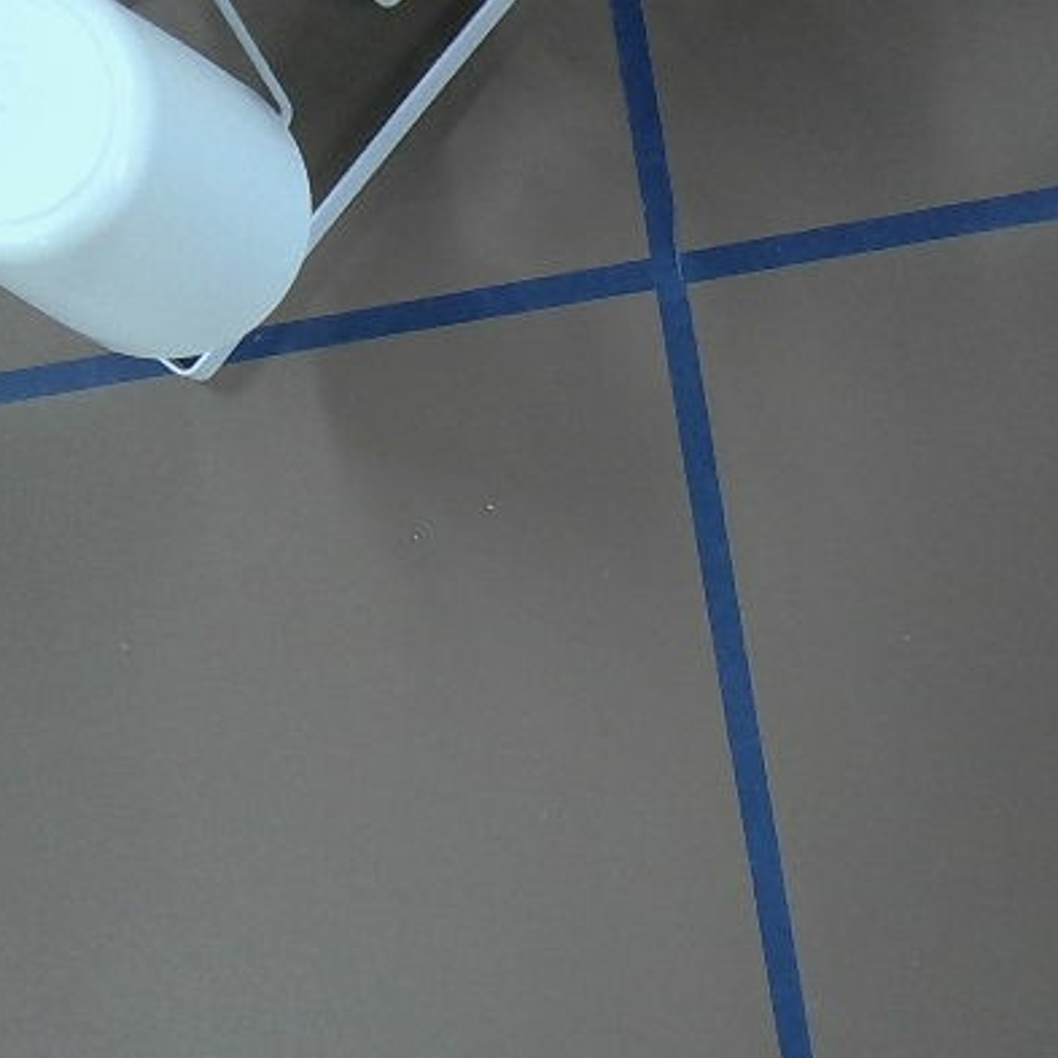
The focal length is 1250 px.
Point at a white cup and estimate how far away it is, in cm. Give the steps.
Location: (57, 141)
Endpoints: (8, 286), (165, 35)
Size in the image = √((165 − 8)² + (286 − 35)²) = 296 px
Physical size ≈ 5.9 cm
Depth = focal length × physical size ÷ size in the image = 1250 × 5.9 ÷ 296 = 24.9 cm
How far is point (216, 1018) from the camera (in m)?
0.401
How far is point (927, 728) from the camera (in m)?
0.387
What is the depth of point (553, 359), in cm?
39.0
